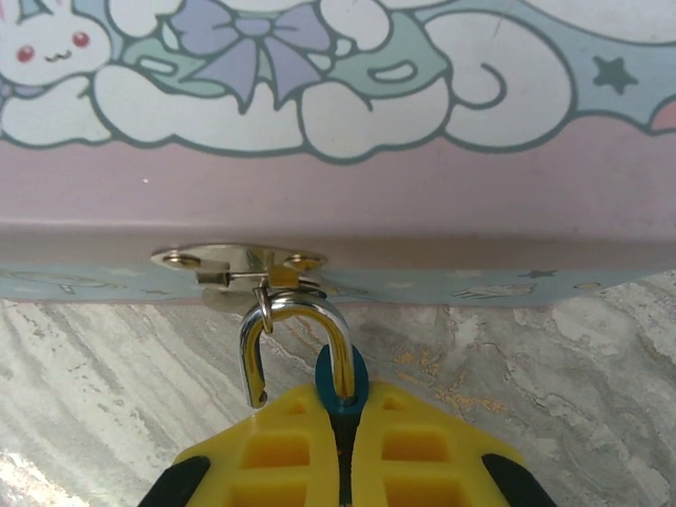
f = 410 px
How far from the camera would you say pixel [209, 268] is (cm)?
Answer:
7 centimeters
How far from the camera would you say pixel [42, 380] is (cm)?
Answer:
11 centimeters
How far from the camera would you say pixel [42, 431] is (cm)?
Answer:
11 centimeters
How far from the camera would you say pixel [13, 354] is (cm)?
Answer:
11 centimeters
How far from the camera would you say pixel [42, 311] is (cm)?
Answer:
11 centimeters
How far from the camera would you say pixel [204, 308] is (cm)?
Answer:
12 centimeters
